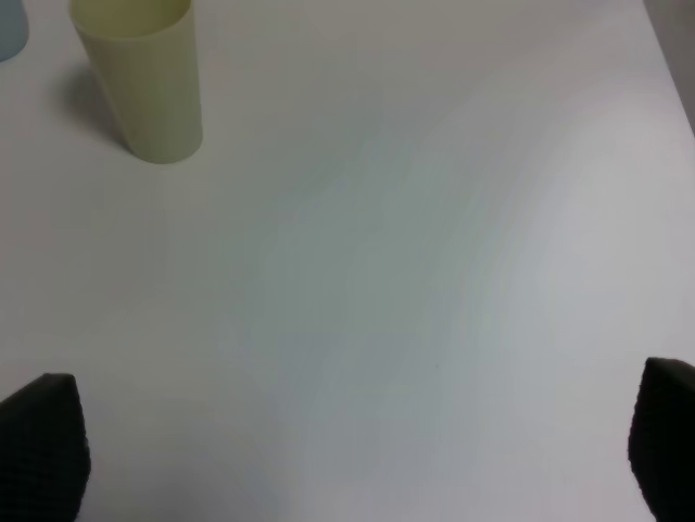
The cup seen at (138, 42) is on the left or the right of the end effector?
left
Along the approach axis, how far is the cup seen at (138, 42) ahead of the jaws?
0.291 m
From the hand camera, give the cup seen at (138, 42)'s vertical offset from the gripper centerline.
0.043 m up
